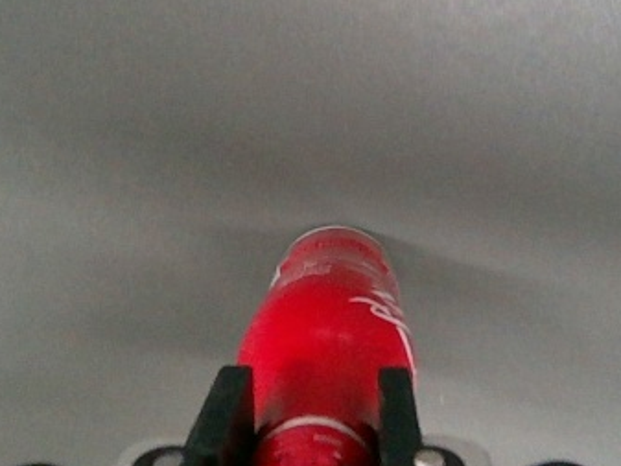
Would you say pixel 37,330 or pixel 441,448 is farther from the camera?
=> pixel 37,330
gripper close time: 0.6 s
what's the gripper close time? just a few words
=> 0.6 s
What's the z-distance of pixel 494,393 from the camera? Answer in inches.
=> about 12.5 in
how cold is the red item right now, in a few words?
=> can't tell from a photo
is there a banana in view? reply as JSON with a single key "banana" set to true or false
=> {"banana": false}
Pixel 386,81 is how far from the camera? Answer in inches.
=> about 11.6 in
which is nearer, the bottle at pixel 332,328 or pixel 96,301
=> the bottle at pixel 332,328
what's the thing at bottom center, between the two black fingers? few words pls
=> a red bottle with white script
